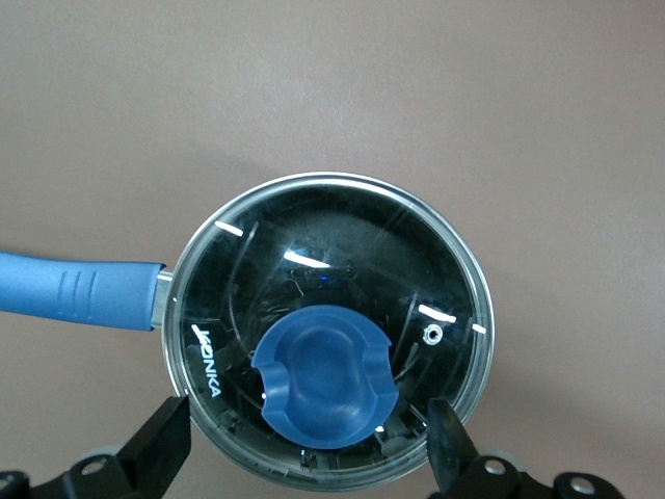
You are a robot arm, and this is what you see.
will need to grip the blue knob at (x=324, y=386), how wide is it
(Unit: cm) Leave out the unit. 5.4
Give the depth of the blue knob at (x=324, y=386) relative to the camera. (Unit: cm) Leave out the unit. 17.2
